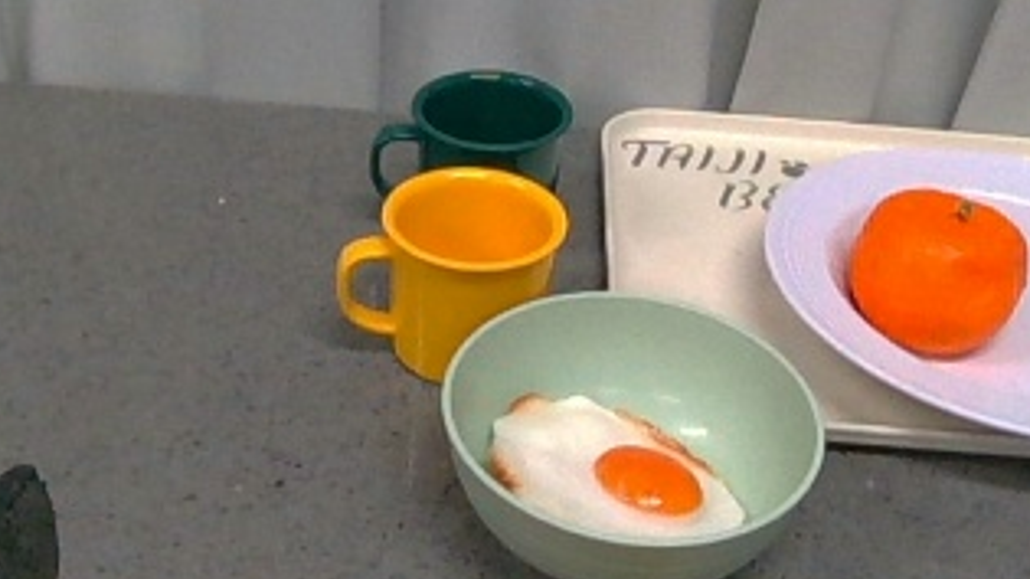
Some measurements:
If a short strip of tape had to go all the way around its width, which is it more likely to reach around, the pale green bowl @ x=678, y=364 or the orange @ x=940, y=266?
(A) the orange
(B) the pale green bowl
A

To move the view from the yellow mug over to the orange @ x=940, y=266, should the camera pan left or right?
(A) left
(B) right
B

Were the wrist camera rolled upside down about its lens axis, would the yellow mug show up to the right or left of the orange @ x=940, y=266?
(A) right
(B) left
A

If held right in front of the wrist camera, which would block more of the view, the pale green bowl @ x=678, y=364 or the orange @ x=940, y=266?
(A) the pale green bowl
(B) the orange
A

